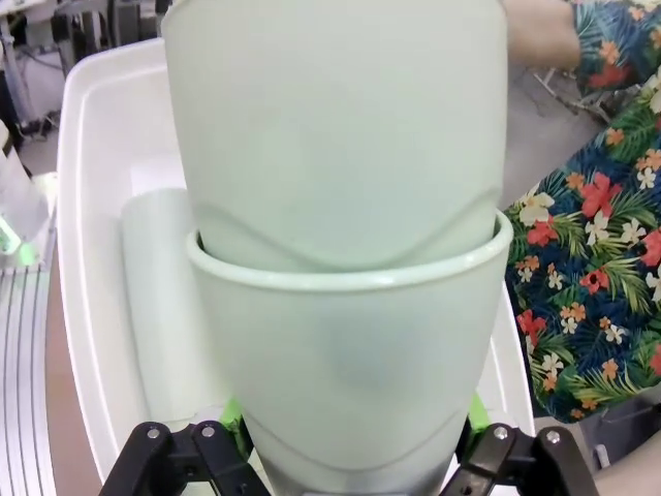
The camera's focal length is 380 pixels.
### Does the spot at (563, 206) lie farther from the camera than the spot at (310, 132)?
Yes.

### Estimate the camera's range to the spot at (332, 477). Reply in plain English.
Estimated at 8.2 centimetres.

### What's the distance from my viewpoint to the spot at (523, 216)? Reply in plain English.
Somewhere near 50.2 centimetres.

